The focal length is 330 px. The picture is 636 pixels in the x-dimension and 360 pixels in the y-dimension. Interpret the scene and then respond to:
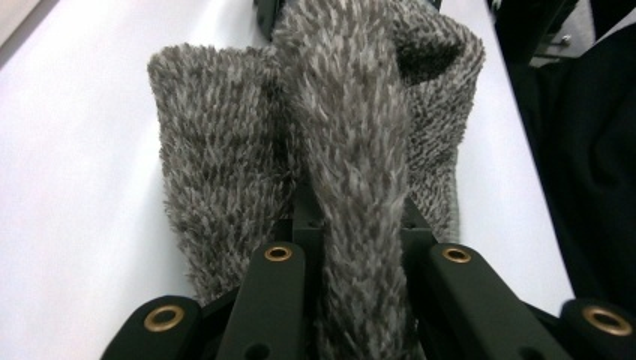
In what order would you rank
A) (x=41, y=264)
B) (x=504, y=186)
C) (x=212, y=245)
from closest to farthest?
(x=212, y=245) < (x=41, y=264) < (x=504, y=186)

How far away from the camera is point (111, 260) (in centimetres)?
13.0

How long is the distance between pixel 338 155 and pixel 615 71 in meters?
0.326

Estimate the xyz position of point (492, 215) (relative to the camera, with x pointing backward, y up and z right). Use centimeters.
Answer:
(-14.6, -1.6, 7.9)

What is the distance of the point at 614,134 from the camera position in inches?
8.92

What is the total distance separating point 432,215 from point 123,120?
0.151 metres

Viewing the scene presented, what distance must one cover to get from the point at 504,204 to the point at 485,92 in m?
0.068

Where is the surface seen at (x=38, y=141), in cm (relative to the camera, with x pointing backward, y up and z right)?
(-15.4, 1.8, -13.4)

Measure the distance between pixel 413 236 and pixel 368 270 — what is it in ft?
0.050

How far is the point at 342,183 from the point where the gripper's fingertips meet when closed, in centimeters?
4.1

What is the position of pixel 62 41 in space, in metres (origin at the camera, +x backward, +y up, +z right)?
(-0.184, 0.079, -0.146)

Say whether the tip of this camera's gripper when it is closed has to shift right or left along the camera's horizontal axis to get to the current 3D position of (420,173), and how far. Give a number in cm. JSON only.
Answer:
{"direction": "right", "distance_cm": 2.4}

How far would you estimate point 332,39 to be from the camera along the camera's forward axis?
77 millimetres

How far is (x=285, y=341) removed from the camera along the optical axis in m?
0.049

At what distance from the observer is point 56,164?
0.149 meters

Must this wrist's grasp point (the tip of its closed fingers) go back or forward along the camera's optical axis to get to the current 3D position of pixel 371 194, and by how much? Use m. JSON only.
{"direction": "back", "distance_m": 0.041}

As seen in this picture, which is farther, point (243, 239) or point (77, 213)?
point (77, 213)

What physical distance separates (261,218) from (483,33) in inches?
7.48

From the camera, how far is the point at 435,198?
0.108m

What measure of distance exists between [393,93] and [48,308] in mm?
144

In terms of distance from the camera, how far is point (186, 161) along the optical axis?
0.318ft

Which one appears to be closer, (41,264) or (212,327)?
(212,327)

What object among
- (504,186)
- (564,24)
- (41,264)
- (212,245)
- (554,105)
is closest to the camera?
(212,245)

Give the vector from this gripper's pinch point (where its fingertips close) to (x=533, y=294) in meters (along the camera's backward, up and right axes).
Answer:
(-0.017, -0.039, 0.077)

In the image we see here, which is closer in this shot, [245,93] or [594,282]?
[245,93]

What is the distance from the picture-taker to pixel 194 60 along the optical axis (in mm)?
96

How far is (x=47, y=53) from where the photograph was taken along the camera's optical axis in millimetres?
180
